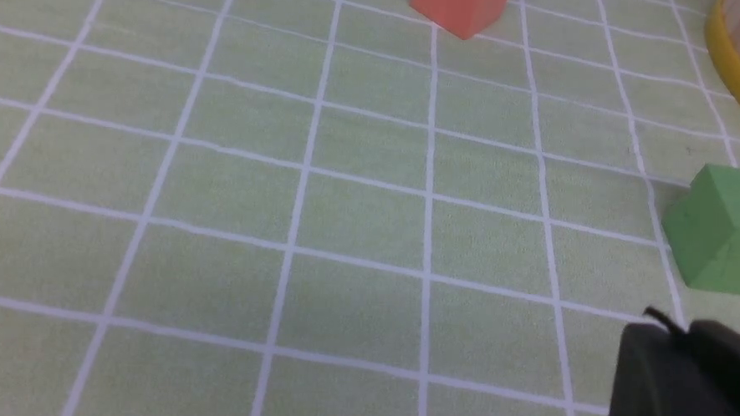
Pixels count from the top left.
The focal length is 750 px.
Need to know if pixel [683, 114] is further from the camera than pixel [707, 373]. Yes or no?
Yes
Between pixel [264, 265] and pixel [422, 154], which is at greater depth? Reply in plain English.
Looks like pixel [422, 154].
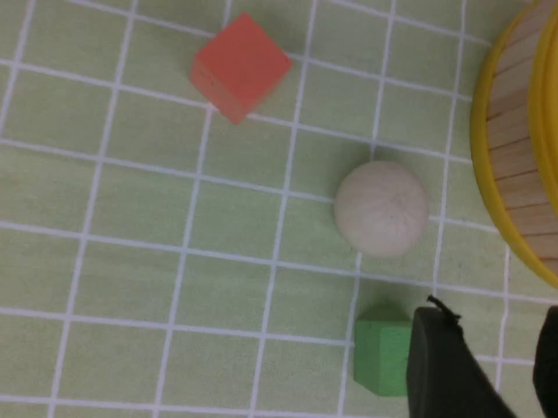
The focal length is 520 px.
Need to know if pixel [47, 153] is further from the camera than pixel [529, 345]. Yes or no?
No
